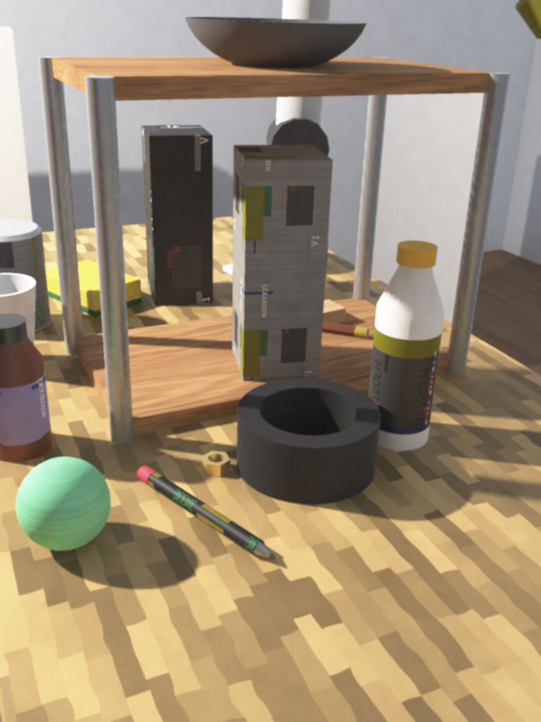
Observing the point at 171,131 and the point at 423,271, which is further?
the point at 171,131

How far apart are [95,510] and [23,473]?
0.416 ft

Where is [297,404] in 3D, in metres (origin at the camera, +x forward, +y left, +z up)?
(0.626, -0.022, -0.035)

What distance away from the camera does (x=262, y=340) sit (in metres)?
0.686

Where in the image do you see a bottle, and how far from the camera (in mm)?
(407,348), 590 mm

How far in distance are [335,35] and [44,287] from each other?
40.7 cm

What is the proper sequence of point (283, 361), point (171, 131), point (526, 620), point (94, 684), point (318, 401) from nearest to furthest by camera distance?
point (94, 684)
point (526, 620)
point (318, 401)
point (283, 361)
point (171, 131)

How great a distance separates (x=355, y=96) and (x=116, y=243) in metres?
3.249

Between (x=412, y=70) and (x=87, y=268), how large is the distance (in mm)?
466

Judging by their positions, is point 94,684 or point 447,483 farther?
point 447,483

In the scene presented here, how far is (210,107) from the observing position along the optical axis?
3.278 m

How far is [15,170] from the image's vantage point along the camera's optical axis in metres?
2.155

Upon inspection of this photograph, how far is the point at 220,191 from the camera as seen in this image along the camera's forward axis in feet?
11.318

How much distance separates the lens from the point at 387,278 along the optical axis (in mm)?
2856

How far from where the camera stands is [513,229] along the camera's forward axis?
13.890 feet

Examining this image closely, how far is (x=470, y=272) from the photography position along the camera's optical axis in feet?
2.335

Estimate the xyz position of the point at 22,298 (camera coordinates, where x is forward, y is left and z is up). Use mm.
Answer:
(705, 229, 57)

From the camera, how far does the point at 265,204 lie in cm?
63.4

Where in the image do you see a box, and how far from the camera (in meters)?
[178, 213], 0.867 meters
